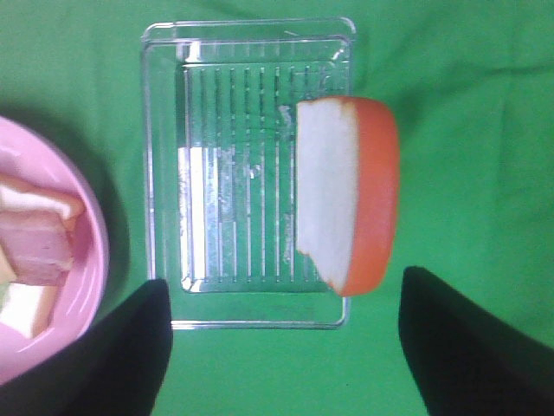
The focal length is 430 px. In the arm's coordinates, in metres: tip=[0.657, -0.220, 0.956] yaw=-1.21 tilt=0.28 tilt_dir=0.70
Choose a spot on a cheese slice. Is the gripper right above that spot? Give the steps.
Cheese slice: pixel (28, 307)
Spot straight below the gripper: (295, 209)
Offset right in the image ~ -0.195 m
Offset up in the image ~ -0.076 m
Image right, in the arm's axes = (cos(yaw), sin(yaw)) = (cos(-1.21), sin(-1.21)) = (0.353, -0.936)
Image up, in the arm's axes = (-sin(yaw), cos(yaw)) = (0.936, 0.353)
Move = offset right * image right + offset up * image up = -0.195 * (0.353, -0.936) + (-0.076) * (0.936, 0.353) = (-0.140, 0.156) m
New position = tip + move = (0.657, -0.220) + (-0.140, 0.156) = (0.517, -0.064) m
Distance to move = sqrt((-0.140)**2 + 0.156**2) = 0.210 m
Lined up (within 0.02 m)? 0.210 >= 0.02, so no
